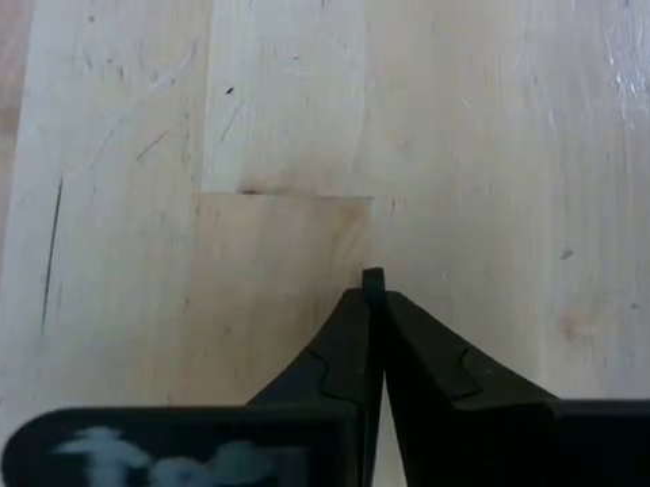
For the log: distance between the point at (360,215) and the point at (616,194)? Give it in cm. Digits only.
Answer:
6.5
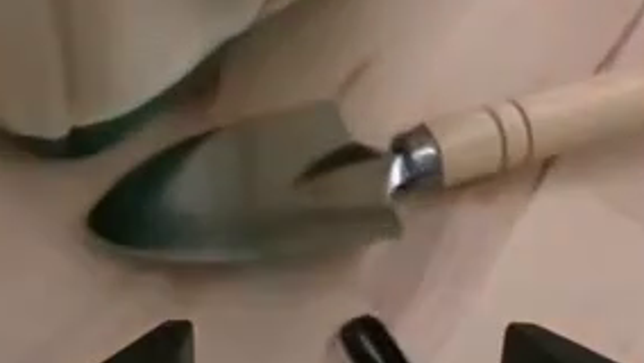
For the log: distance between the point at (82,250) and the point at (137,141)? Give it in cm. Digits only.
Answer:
3.0
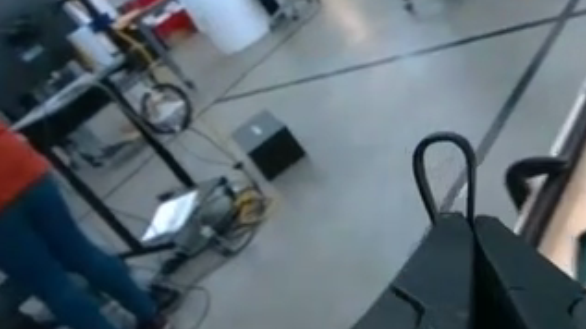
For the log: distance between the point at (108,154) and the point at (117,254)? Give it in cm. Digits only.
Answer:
216.5
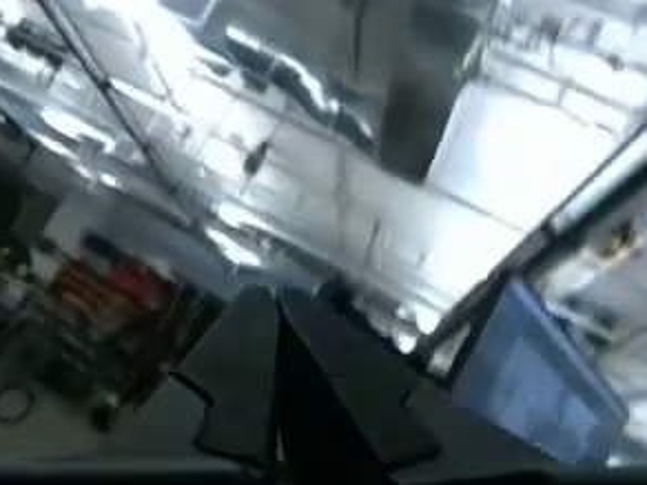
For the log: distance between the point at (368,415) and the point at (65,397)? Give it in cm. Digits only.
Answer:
420.2
